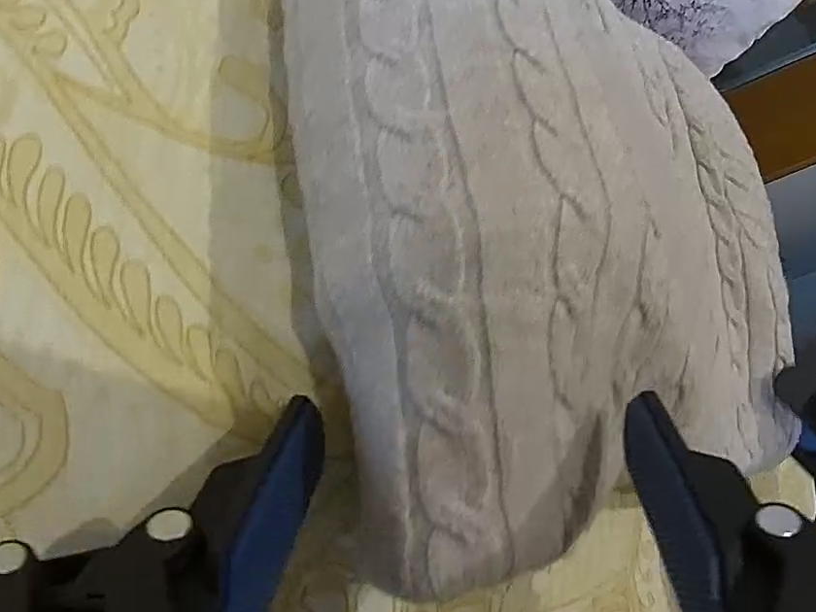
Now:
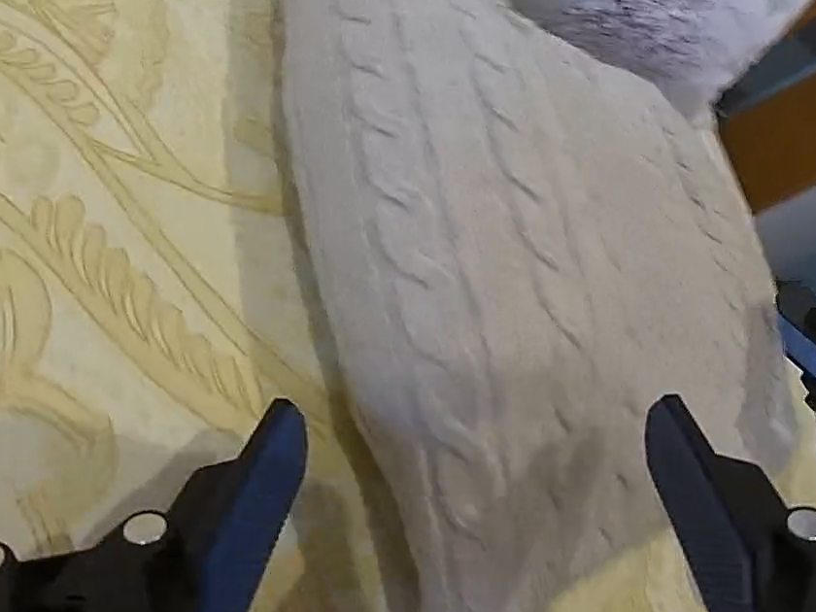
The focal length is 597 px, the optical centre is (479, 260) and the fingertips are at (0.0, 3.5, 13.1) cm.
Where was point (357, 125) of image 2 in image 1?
[361, 55]
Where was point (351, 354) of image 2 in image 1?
[338, 321]
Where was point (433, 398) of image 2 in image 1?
[422, 367]
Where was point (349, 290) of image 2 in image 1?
[340, 245]
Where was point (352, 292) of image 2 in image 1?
[343, 247]
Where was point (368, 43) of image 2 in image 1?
out of view
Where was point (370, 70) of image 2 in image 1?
out of view
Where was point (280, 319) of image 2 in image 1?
[262, 283]
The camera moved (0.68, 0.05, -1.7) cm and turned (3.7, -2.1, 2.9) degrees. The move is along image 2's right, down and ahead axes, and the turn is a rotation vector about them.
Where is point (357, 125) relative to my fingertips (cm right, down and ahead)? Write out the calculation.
Match in image 1: (361, 55)
Lens distortion: too large to triangulate
Estimated depth ≈ 13.4 cm
Right of the camera = (x - centre x) × depth / focal length = (357 - 479) × 13.4 / 597 = -2.7 cm
Down from the camera = (y - centre y) × depth / focal length = (125 - 260) × 13.4 / 597 = -3.0 cm
From the fingertips = (right, down, depth) - fingertips = (-2.7, -3.0, 13.4) - (0.0, 3.5, 13.1) = (-2.7, -6.5, 0.3) cm
Between the fingers? no
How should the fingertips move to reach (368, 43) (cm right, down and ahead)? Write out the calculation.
Match in image 1: out of view, so can't triangulate
Estimated depth ≈ 14.6 cm
Right of the camera ≈ -2.9 cm
Down from the camera ≈ -5.7 cm
From the fingertips = (right, down, depth) - fingertips = (-2.9, -5.7, 14.6) - (0.0, 3.5, 13.1) = (-2.9, -9.2, 1.5) cm
Between the fingers? no
